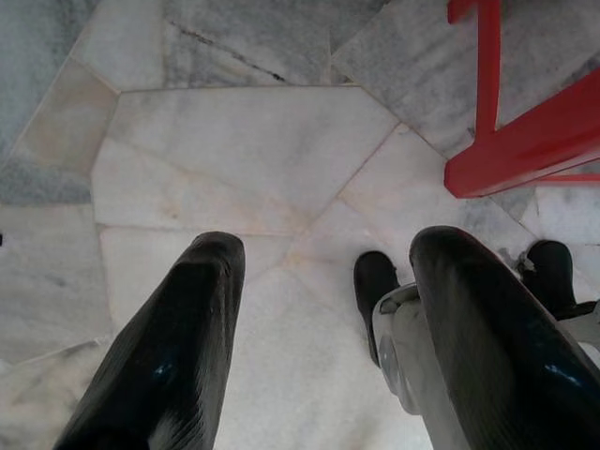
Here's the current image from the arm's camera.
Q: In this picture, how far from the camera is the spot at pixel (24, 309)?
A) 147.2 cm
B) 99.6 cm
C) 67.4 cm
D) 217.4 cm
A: C
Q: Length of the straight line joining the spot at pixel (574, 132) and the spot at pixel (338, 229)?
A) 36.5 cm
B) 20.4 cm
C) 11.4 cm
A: A
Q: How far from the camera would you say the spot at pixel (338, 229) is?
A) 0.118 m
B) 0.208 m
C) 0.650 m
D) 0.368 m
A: C
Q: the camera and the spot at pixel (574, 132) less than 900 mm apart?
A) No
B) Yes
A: B
